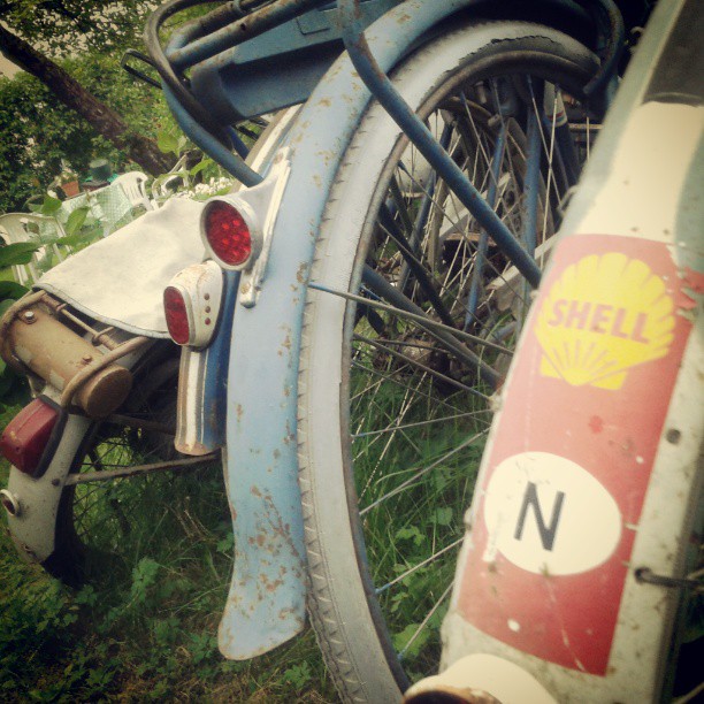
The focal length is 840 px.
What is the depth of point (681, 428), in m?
0.339
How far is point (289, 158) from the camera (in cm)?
47.5
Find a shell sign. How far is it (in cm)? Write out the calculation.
Location: (576, 449)
Endpoints: (525, 652), (632, 238)
Span in pixels = √((632 − 525)² + (652 − 238)²) = 428 px
Actual span ≈ 17.8 cm
Distance = focal length × actual span / span in pixels = 840 × 17.8 / 428 = 34.9 cm
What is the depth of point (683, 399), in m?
0.340
